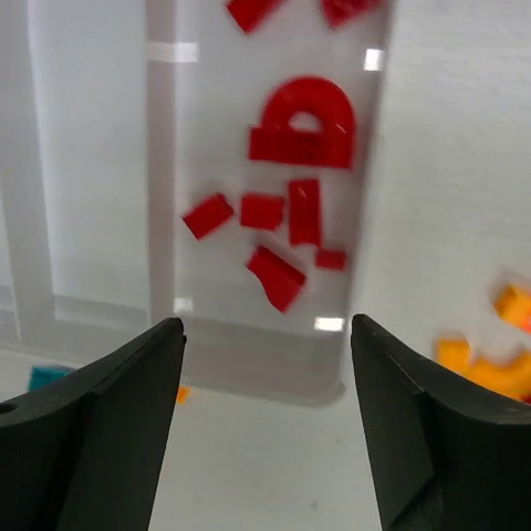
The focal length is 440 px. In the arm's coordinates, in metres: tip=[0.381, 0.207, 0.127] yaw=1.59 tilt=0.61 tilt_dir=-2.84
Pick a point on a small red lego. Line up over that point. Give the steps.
Small red lego: pixel (211, 212)
Spot straight below the gripper: (305, 256)
Gap right in the image ~ -0.045 m
Gap up in the image ~ 0.026 m
Image right, in the arm's axes = (cos(yaw), sin(yaw)) = (cos(1.59), sin(1.59)) = (-0.019, 1.000)
Image up, in the arm's axes = (-sin(yaw), cos(yaw)) = (-1.000, -0.019)
Move = gap right * image right + gap up * image up = -0.045 * (-0.019, 1.000) + 0.026 * (-1.000, -0.019) = (-0.025, -0.045) m
Goal = tip + move = (0.381, 0.207) + (-0.025, -0.045) = (0.356, 0.162) m
Length of the move = sqrt((-0.025)**2 + (-0.045)**2) = 0.051 m
Lined up before moving (within 0.02 m)? 0.051 >= 0.02, so no
